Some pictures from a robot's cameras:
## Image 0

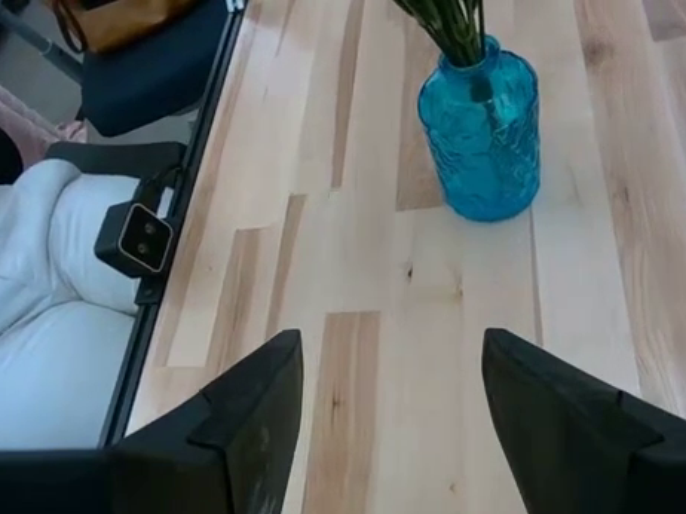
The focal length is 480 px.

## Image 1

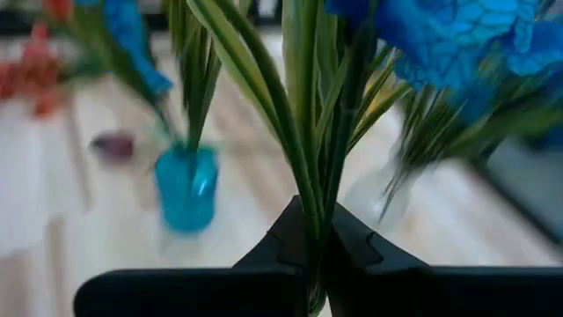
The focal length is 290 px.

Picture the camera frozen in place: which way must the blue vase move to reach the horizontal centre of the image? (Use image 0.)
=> Left.
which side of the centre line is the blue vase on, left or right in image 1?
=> Left.
